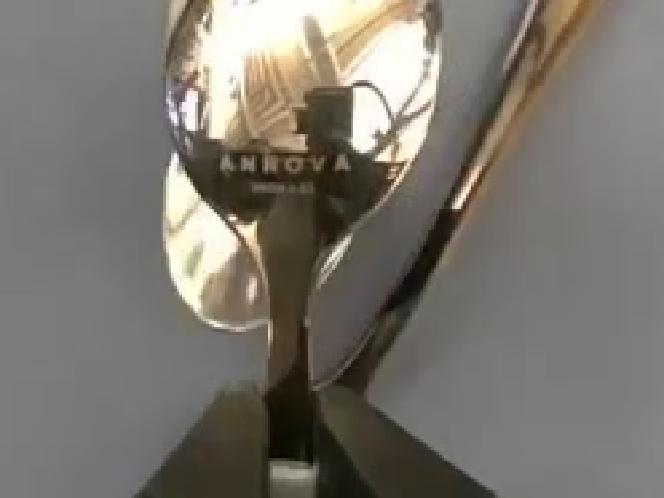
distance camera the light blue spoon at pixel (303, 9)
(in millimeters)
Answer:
103 millimeters
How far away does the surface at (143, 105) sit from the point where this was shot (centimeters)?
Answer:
13.9 centimeters
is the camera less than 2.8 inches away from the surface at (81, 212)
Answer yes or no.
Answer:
No
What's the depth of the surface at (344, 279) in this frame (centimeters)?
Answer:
14.4 centimeters
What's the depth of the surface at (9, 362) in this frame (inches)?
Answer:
5.9 inches
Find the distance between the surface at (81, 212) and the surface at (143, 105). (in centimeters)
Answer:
2.1 centimeters
